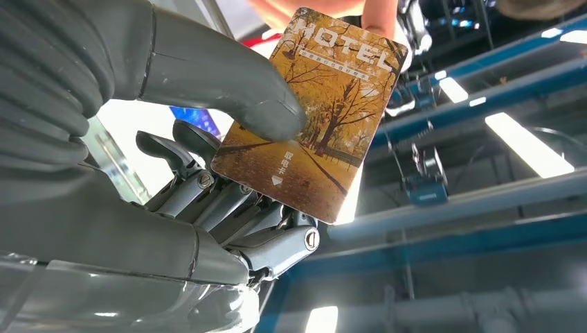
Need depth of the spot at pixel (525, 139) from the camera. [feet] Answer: 7.7 ft.
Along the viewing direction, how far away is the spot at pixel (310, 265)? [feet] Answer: 8.0 ft.
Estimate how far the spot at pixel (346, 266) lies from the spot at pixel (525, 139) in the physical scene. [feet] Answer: 5.7 ft.
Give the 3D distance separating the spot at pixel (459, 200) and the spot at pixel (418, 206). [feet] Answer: 0.9 ft.
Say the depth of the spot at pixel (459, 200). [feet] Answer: 6.9 ft.
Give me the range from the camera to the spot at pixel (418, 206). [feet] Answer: 7.2 ft.
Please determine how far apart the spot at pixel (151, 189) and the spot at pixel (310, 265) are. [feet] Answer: 5.2 ft.
